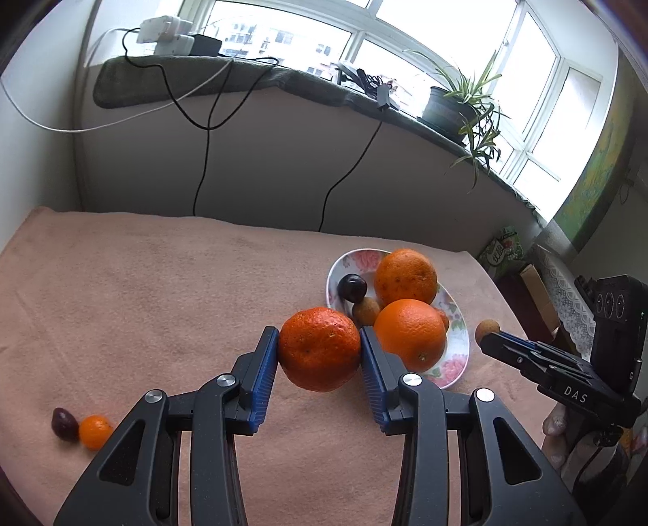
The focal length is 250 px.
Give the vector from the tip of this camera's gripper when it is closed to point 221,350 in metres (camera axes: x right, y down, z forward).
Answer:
(-0.077, 0.030, 0.049)

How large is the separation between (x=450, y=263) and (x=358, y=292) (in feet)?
0.964

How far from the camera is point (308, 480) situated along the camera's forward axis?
125mm

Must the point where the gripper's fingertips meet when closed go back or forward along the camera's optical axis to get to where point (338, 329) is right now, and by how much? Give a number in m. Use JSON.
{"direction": "back", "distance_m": 0.024}

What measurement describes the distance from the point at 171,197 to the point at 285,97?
25.3 cm

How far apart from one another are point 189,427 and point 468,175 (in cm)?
68.6

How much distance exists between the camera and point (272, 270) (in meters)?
0.260

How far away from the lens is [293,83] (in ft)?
0.972

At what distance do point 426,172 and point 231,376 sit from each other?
546 millimetres

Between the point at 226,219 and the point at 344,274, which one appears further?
the point at 226,219

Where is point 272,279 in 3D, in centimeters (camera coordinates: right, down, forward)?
(-4.8, 1.0, 25.2)

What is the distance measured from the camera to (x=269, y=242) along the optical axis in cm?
29.0

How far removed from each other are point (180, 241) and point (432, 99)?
62.7 centimetres

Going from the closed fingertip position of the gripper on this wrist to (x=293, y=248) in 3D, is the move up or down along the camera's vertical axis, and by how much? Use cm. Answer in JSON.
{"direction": "up", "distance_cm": 6.0}

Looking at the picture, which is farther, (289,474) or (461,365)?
(461,365)

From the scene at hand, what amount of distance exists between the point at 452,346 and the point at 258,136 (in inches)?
15.58

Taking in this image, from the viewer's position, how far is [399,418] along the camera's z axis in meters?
0.064

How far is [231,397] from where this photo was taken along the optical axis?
7.3 cm

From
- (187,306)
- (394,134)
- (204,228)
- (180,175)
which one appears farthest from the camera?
(394,134)

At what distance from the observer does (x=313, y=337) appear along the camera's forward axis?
0.103 metres

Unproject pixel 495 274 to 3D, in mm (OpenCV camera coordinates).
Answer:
(647, 20, 744)

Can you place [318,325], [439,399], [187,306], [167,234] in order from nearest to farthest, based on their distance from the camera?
[439,399], [318,325], [187,306], [167,234]

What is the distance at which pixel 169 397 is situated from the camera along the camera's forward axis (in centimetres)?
6.8

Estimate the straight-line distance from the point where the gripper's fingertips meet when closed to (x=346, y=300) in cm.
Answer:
11.4

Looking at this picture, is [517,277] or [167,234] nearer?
[167,234]

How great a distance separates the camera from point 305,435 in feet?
0.503

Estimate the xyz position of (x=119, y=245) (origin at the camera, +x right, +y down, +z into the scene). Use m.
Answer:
(-0.214, -0.025, 0.202)
